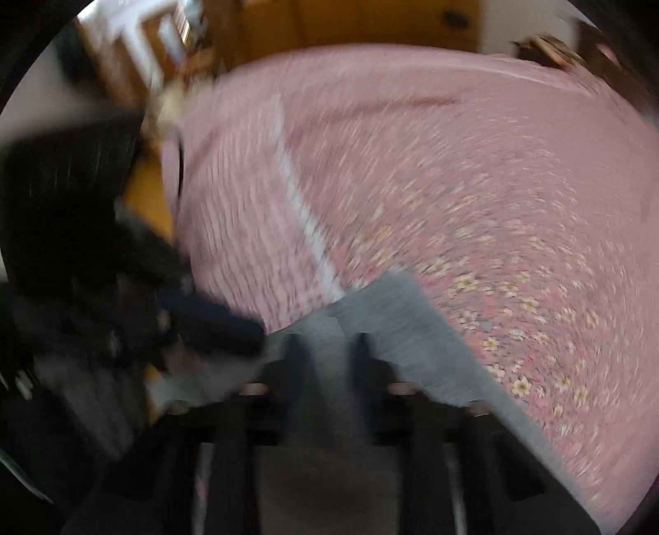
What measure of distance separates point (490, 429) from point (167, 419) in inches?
4.02

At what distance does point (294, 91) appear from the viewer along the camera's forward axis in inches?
11.48

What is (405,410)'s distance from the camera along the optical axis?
0.230 feet

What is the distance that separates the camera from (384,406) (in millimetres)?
73

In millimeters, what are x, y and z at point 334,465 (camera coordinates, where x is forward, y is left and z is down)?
(113, -2, 109)

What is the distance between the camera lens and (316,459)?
0.377 ft

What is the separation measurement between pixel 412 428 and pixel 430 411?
0.011 meters

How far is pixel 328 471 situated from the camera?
0.111 metres

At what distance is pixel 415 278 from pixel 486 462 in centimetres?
12.2

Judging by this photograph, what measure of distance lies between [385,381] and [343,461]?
2.87 inches

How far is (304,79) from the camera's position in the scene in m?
0.311

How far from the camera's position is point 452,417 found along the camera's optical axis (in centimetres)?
6.3

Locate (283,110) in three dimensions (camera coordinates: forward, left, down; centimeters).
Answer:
(26.8, 5.9, -20.2)

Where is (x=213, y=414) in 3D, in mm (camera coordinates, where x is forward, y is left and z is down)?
(65, 37, 45)

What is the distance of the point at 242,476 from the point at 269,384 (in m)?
0.043

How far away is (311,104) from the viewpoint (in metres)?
0.268

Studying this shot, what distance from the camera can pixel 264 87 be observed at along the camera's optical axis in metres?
0.312

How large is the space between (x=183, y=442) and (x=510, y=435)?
0.323 ft
